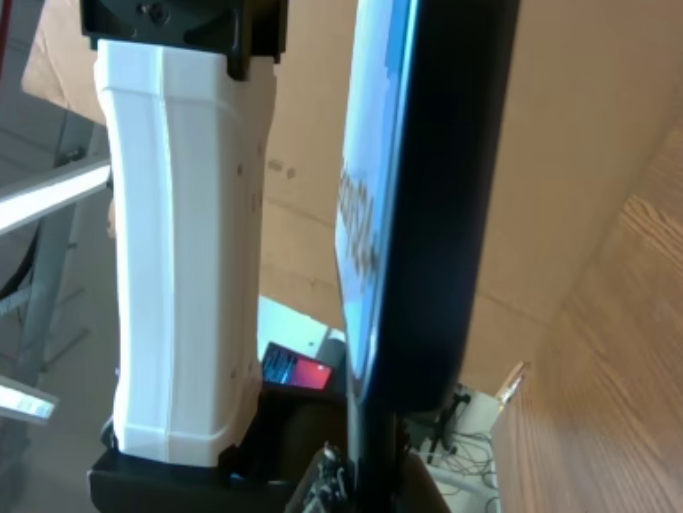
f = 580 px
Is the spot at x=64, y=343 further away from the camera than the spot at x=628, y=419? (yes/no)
yes
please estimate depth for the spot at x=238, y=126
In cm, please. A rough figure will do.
The spot at x=238, y=126 appears at a camera distance of 23 centimeters.
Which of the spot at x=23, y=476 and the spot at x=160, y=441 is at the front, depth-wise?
Depth-wise, of the spot at x=23, y=476 and the spot at x=160, y=441, the nearer is the spot at x=160, y=441.
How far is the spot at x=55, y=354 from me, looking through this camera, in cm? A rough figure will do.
The camera is separated from the spot at x=55, y=354 by 463 centimeters.
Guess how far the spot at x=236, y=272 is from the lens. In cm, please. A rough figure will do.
Looking through the camera, the spot at x=236, y=272 is about 25 centimeters away.
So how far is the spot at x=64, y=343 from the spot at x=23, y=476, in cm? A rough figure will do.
The estimated distance from the spot at x=23, y=476 to the spot at x=64, y=343 is 123 centimeters.
